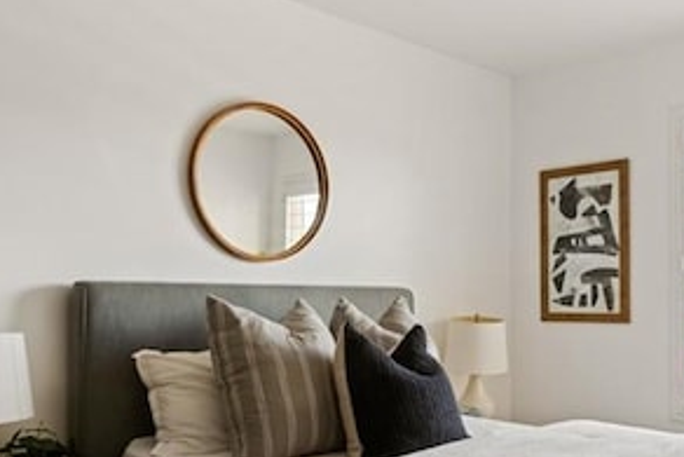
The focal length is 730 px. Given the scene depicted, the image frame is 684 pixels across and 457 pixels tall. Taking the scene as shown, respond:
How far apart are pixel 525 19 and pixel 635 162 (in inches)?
38.0

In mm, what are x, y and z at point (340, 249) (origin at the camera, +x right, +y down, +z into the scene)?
(7, 109, 3524)

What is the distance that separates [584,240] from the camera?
3950 mm

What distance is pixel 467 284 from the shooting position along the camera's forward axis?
4.11m

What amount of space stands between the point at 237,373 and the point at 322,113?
4.93 ft

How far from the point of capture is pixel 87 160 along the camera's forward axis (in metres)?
2.77

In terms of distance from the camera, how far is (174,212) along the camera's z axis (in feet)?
9.77

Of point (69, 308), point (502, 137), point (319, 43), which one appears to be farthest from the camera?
point (502, 137)

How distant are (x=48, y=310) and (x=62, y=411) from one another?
1.18 feet

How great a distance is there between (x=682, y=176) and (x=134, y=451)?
2.83 m

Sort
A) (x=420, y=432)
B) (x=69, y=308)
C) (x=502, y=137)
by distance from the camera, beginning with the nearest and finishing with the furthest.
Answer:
(x=420, y=432), (x=69, y=308), (x=502, y=137)

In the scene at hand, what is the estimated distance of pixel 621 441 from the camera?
225cm

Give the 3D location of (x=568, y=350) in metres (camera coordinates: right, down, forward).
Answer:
(1.29, 0.69, 3.99)

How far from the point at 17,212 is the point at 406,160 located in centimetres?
194

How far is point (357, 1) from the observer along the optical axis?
3.38 metres

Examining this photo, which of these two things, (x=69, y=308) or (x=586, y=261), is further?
(x=586, y=261)

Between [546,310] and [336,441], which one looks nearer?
[336,441]

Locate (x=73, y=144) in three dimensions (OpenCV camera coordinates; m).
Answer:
(-0.94, -0.29, 2.74)

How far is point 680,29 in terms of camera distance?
3.53m

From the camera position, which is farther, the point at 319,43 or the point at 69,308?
the point at 319,43

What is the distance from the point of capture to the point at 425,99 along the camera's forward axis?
3.97 meters

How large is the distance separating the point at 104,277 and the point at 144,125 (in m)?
0.60

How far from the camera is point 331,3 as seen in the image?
135 inches
